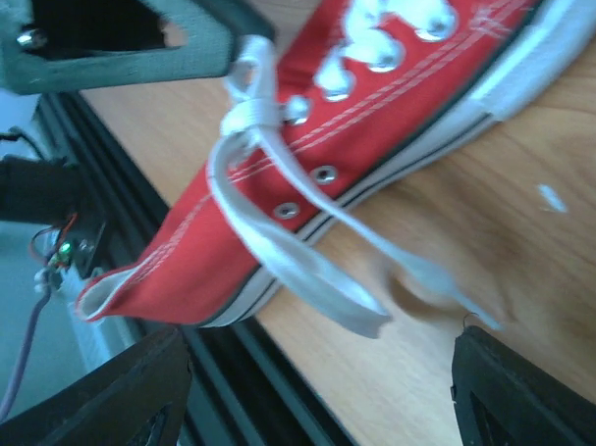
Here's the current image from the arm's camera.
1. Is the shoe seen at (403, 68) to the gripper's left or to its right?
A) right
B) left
A) right
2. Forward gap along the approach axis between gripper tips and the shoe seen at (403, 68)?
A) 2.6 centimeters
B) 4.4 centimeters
B) 4.4 centimeters
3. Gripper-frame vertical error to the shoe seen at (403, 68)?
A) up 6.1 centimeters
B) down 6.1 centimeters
A) up 6.1 centimeters
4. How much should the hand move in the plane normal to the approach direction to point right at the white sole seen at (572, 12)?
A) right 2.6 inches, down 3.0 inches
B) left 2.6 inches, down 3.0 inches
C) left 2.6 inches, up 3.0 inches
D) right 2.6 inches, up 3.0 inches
D) right 2.6 inches, up 3.0 inches
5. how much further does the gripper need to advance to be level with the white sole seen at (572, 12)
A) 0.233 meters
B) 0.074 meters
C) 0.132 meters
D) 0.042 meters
D) 0.042 meters
